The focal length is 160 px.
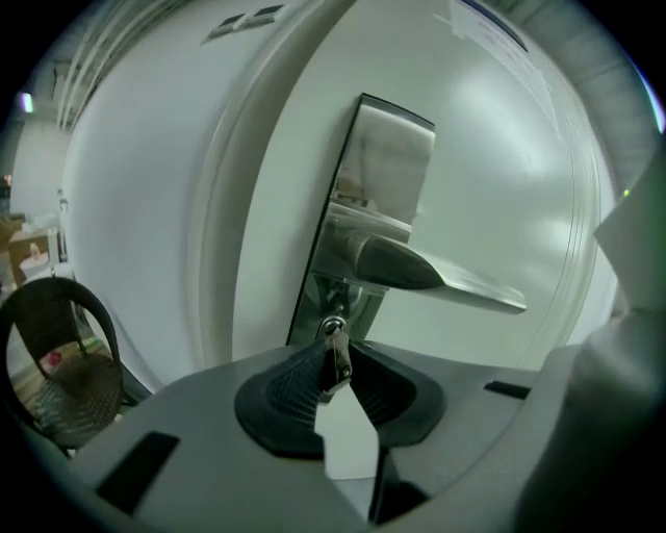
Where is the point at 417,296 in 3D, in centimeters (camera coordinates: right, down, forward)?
(8.0, 3.0, 14.1)

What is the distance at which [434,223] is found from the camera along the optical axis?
0.125 meters

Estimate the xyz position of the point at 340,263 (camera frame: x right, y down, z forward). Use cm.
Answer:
(0.4, -0.1, 11.6)

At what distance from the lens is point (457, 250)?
131 millimetres

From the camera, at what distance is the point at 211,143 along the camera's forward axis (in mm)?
145

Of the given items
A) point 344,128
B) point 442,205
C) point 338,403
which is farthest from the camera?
point 338,403

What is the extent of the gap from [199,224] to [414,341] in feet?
0.981

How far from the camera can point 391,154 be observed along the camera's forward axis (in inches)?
4.02

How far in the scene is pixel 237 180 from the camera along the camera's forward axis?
149 mm

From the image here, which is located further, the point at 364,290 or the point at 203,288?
the point at 203,288

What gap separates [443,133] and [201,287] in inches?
13.15

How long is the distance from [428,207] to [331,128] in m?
0.104

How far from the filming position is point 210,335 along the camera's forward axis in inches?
7.45

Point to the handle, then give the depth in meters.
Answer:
(427, 274), 0.064 meters

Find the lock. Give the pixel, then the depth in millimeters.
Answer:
[334, 325], 136 millimeters

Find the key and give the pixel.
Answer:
(336, 350)

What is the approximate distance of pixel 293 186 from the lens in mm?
112

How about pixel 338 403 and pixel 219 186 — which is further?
pixel 338 403

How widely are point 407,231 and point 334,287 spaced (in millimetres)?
72

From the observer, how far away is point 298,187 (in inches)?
4.42
